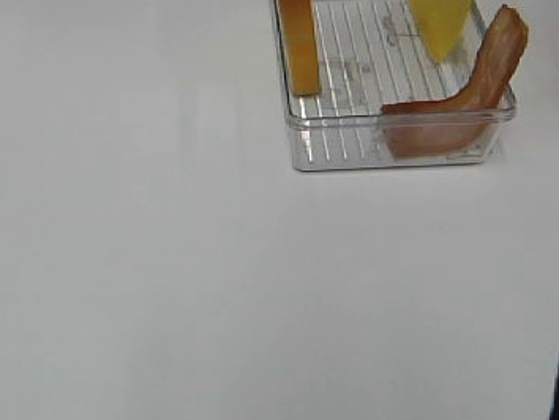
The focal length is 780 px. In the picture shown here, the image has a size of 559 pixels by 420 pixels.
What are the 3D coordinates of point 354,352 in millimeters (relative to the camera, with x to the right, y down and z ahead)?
(38, 73, 404)

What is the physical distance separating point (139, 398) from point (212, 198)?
0.13m

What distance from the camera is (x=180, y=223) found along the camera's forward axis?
45.4 cm

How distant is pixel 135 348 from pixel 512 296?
0.670 ft

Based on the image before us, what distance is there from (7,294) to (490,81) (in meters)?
0.31

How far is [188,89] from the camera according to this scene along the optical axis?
529 millimetres

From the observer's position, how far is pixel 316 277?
0.43 meters

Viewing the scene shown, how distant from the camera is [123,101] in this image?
519mm

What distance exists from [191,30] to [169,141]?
0.11 meters

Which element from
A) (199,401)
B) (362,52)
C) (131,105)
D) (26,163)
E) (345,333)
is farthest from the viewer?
(362,52)

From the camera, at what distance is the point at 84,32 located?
0.56 metres

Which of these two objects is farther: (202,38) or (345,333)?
(202,38)

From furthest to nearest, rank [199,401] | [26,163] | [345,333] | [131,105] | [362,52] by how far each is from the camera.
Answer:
[362,52] → [131,105] → [26,163] → [345,333] → [199,401]

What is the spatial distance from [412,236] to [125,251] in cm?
16.5

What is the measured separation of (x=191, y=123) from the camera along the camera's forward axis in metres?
0.51

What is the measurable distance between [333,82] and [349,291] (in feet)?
0.56

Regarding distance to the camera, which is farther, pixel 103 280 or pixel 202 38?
pixel 202 38

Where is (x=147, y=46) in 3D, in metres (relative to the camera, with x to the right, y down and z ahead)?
(-0.095, -0.118, 0.556)

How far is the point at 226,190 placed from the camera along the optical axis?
18.60 inches

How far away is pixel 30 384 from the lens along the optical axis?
0.39 metres

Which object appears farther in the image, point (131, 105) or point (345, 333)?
point (131, 105)

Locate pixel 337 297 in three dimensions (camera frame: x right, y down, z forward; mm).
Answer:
(31, 48, 426)

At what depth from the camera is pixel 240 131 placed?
0.50 metres
